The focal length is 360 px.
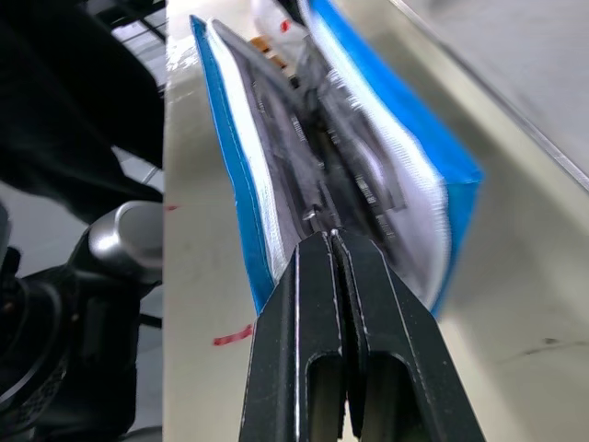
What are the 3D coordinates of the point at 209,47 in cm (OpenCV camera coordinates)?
(-3.6, -7.5, 15.8)

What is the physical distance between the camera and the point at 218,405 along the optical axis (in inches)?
6.04

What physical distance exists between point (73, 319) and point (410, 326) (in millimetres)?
305

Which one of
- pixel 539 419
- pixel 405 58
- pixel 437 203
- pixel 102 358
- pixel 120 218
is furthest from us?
pixel 120 218

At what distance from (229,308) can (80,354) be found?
17.9 centimetres

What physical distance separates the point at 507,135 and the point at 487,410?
0.129 meters

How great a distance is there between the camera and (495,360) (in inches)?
5.11

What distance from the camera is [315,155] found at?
0.163 metres

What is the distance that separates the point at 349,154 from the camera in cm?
15.0

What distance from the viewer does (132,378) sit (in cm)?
31.5

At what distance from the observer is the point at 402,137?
0.344 feet

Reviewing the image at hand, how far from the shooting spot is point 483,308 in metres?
0.140

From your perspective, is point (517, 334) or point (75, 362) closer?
point (517, 334)

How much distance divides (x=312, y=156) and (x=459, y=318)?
0.090m

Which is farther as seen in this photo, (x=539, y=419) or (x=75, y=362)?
(x=75, y=362)

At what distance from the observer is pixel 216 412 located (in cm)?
15.2

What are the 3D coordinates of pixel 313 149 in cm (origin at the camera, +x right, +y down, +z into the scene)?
(1.0, -3.1, 16.6)

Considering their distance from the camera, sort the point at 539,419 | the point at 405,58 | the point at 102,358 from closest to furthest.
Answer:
1. the point at 539,419
2. the point at 405,58
3. the point at 102,358

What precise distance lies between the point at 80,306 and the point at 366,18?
12.74 inches

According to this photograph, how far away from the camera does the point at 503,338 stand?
0.133m

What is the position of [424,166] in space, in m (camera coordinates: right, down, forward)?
(0.035, -0.013, 0.095)

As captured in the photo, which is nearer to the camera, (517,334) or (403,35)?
(517,334)
